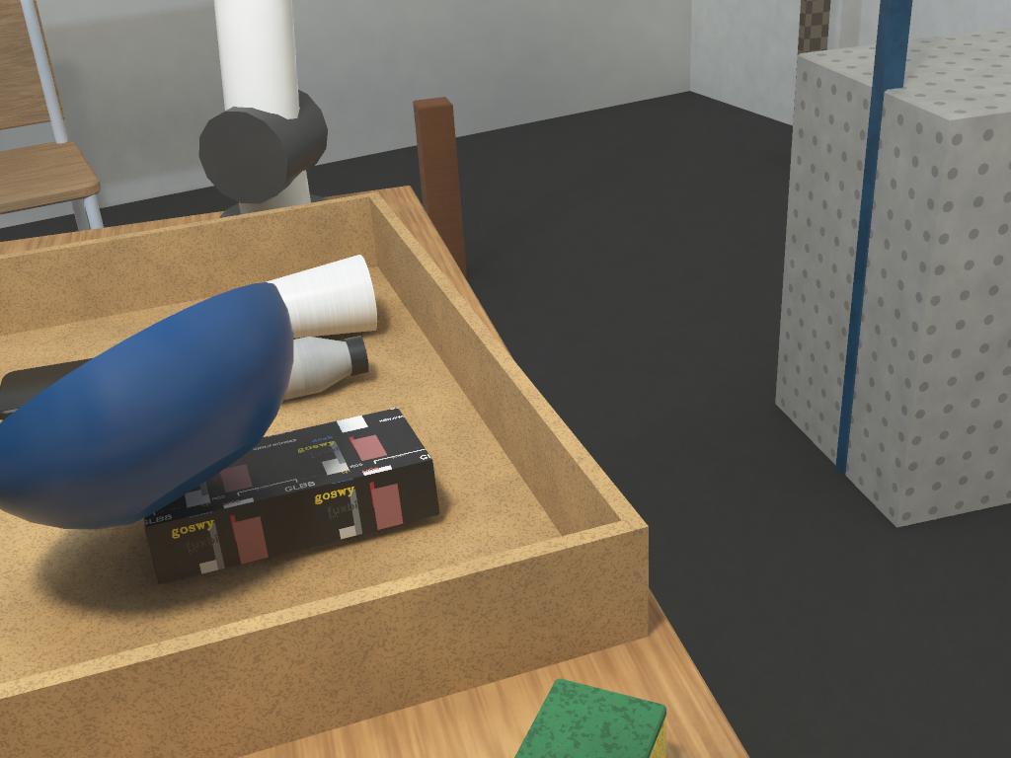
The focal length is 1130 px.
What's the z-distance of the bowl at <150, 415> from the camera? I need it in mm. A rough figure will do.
~562mm
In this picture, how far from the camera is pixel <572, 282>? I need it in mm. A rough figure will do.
~2982mm
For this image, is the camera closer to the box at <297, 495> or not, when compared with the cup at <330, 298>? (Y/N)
Y
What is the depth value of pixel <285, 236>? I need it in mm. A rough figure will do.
~1073mm
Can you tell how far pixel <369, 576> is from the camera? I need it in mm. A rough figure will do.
~685mm
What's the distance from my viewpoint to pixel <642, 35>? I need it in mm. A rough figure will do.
~4414mm
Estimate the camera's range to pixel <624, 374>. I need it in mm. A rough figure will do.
~2520mm
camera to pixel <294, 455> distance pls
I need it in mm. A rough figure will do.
~730mm
